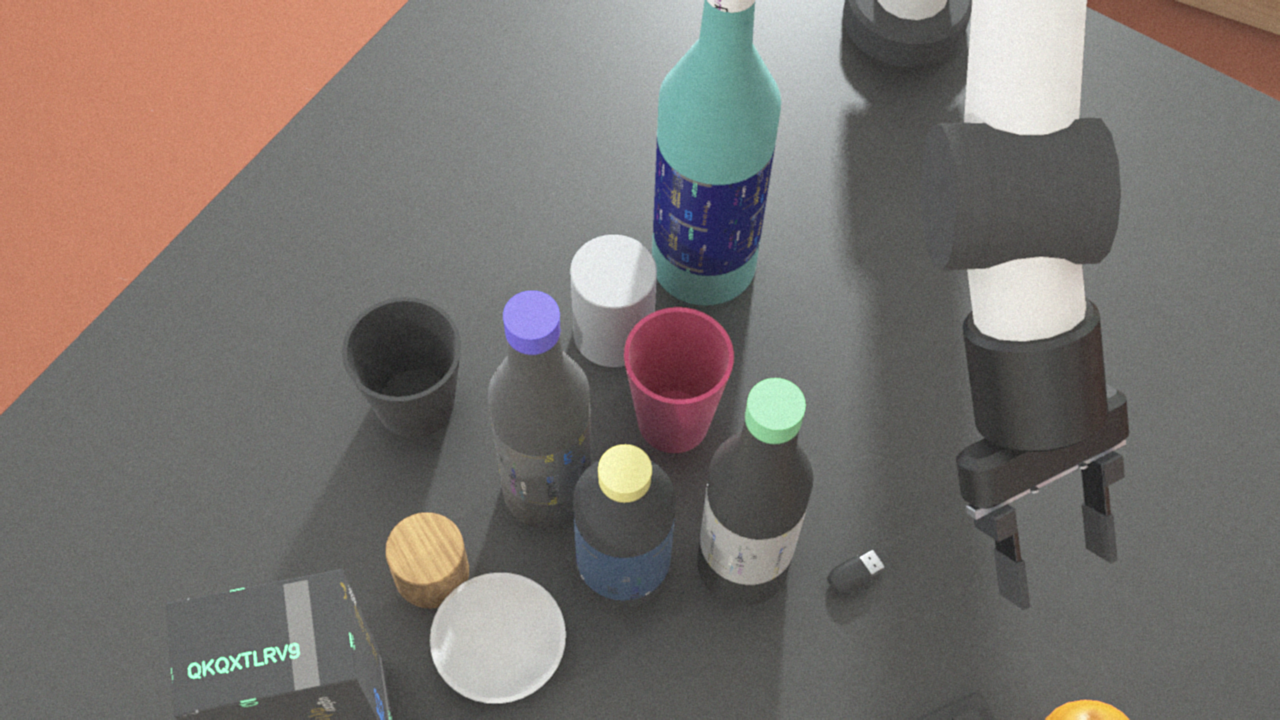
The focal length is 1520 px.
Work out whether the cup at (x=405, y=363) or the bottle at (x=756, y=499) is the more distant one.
cup

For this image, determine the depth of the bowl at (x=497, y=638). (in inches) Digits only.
38.0

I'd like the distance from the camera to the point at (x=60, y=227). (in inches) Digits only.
73.0

